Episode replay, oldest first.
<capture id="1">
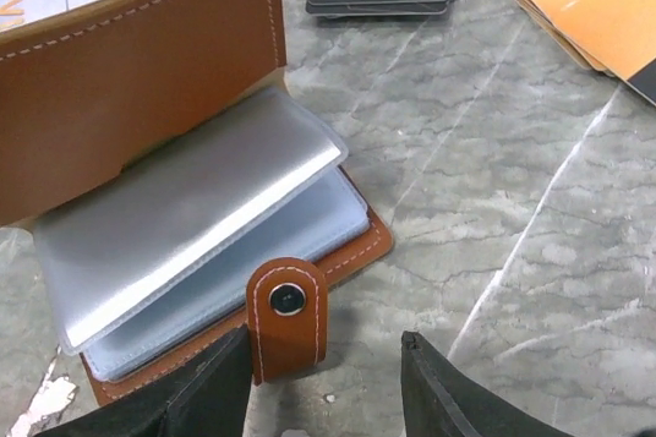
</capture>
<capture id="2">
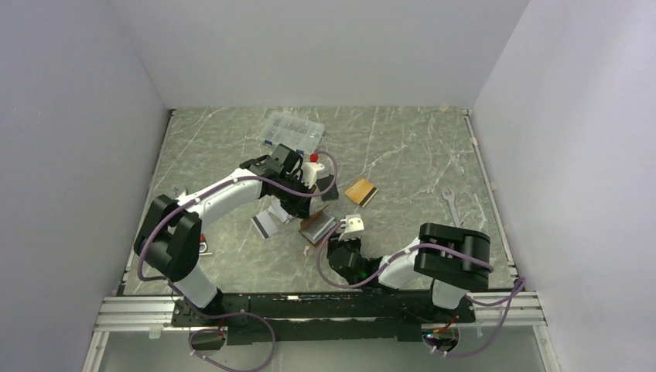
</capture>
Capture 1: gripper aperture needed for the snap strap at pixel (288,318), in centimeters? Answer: Best guess: 2.2 centimeters.
